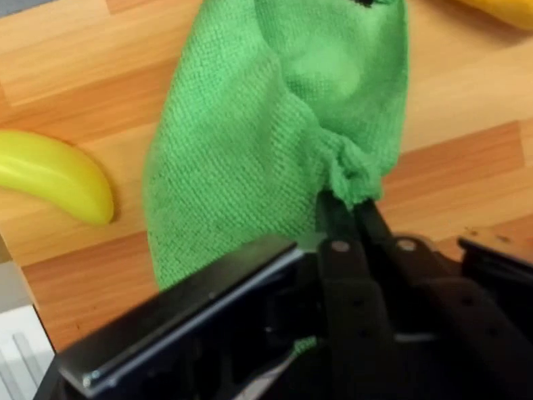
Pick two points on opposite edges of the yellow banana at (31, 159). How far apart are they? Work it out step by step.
Physical size ~ 3.2 cm
Endpoints: (21, 192), (39, 134)
Size in the image = sqrt((39 - 21)**2 + (192 - 134)**2) = 61 px
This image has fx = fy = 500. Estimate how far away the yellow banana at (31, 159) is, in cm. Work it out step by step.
Distance = focal length * physical size / size in the image = 500 * 3.2 / 61 = 26.2 cm
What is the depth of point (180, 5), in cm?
26.9
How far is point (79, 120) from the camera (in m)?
0.283
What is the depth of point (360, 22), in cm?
23.8
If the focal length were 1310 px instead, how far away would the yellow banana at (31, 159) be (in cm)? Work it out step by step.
Distance = focal length * physical size / size in the image = 1310 * 3.2 / 61 = 68.7 cm
